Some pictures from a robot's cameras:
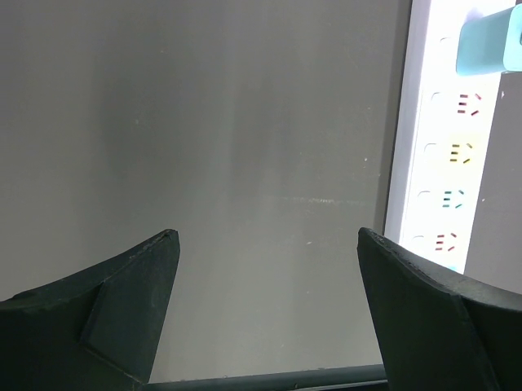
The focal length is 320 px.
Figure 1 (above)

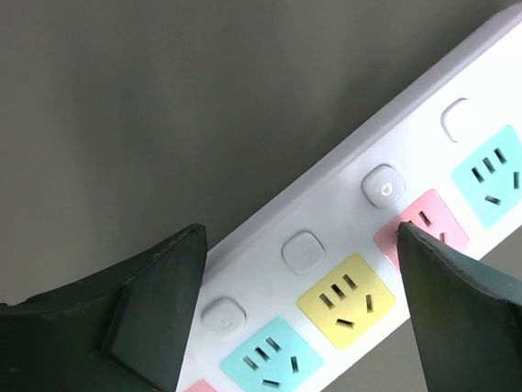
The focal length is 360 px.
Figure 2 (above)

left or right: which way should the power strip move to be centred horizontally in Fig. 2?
left
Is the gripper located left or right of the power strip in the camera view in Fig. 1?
left
